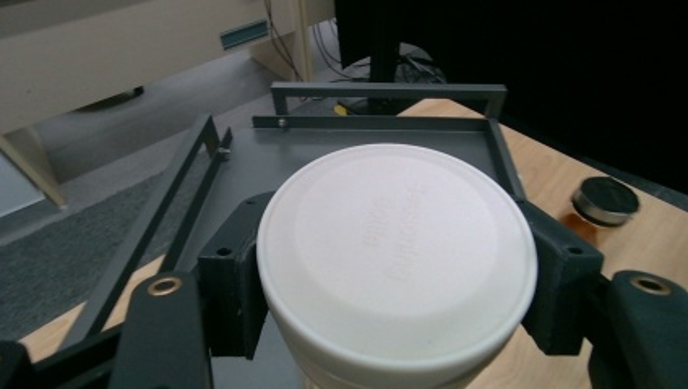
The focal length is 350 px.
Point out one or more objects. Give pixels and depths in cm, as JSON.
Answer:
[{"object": "black-lidded jar", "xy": [604, 201], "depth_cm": 36.7}]

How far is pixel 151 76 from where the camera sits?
57.22 inches

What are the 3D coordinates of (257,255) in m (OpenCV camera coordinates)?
(-0.018, 0.013, 0.075)

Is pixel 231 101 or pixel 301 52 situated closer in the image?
pixel 301 52

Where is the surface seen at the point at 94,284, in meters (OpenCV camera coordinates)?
(-0.864, 0.310, 1.212)

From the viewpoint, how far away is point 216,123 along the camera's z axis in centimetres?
182.2

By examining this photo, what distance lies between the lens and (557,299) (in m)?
0.072

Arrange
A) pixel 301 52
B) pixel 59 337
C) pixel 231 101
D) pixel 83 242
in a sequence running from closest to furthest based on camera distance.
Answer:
1. pixel 59 337
2. pixel 83 242
3. pixel 301 52
4. pixel 231 101

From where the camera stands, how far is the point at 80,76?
130.7 centimetres

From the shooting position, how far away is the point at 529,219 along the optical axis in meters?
0.085

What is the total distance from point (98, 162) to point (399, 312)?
1959 mm

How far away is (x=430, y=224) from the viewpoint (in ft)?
0.256

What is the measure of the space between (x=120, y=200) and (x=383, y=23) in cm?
133.1

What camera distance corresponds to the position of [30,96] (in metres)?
1.252

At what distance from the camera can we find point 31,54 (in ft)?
3.899

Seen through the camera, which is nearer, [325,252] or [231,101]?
[325,252]

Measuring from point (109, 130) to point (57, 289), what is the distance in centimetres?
91.5

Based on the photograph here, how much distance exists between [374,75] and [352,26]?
231mm
